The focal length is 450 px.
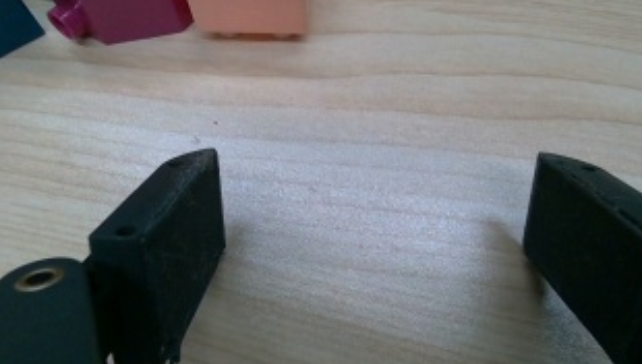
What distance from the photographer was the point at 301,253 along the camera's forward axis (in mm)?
106

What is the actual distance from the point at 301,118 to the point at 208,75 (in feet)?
0.101

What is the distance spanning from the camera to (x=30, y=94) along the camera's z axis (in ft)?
0.412

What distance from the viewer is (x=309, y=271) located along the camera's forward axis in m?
0.104

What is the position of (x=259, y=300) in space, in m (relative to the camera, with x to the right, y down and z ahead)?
(-0.013, 0.026, 0.101)

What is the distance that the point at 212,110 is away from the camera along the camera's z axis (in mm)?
123

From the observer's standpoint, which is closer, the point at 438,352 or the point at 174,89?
the point at 438,352

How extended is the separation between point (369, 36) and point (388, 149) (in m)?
0.040

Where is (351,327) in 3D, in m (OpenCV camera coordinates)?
(0.007, 0.032, 0.099)

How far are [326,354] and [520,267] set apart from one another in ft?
0.162

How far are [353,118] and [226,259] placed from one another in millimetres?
50

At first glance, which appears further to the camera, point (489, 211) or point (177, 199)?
point (489, 211)

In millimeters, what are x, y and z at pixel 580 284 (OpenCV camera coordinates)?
(45, 18, 76)

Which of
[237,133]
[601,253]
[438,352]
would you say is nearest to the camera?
[601,253]

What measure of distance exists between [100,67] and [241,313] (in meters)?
0.083

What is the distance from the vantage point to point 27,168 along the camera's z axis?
115 millimetres

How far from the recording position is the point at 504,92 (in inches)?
4.98

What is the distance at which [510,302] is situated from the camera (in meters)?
0.101

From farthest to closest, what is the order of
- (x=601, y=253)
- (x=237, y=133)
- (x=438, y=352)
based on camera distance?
(x=237, y=133), (x=438, y=352), (x=601, y=253)

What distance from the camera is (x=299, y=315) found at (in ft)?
0.328

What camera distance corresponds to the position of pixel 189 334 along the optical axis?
9.8cm

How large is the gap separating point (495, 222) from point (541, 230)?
2.1 centimetres

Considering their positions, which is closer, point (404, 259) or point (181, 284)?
point (181, 284)
